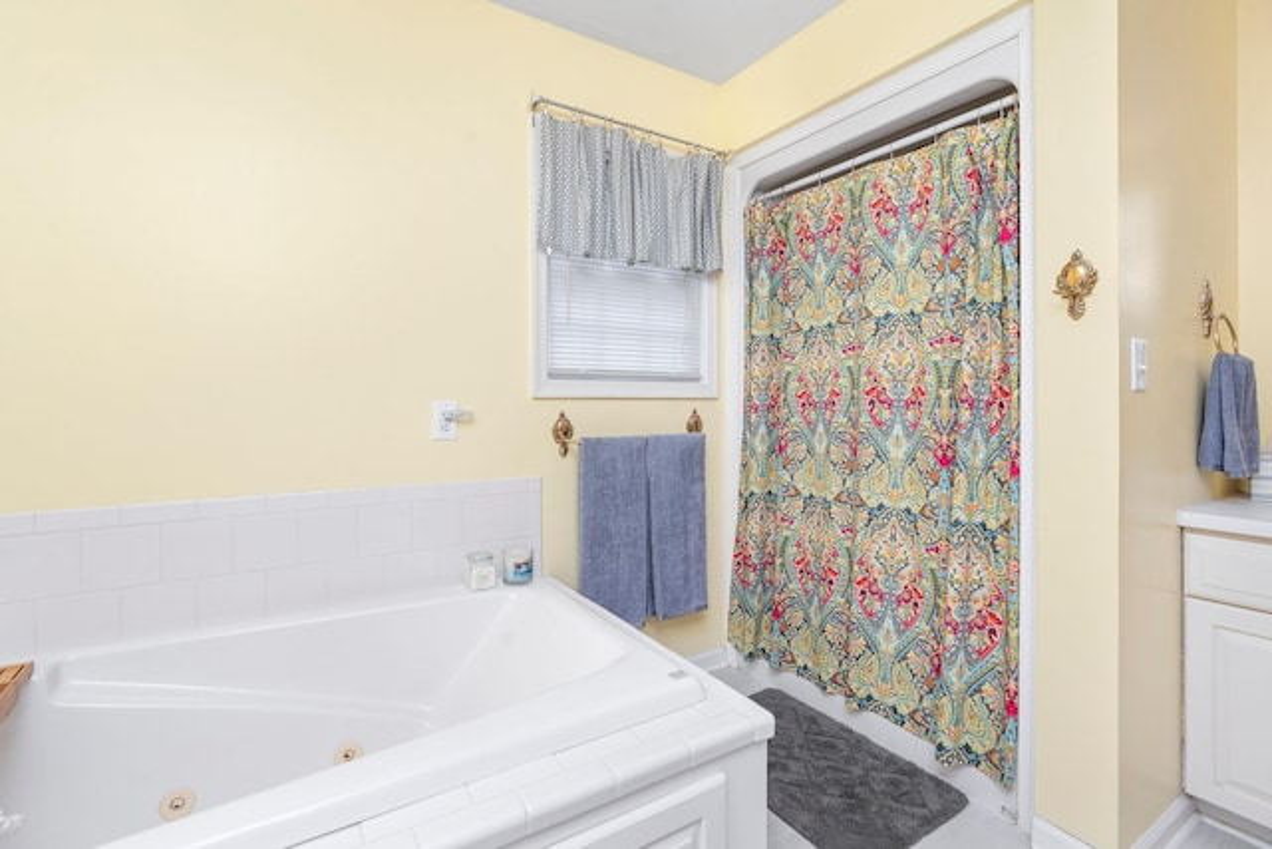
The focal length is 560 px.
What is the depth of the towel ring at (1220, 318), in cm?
166.4
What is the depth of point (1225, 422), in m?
1.54
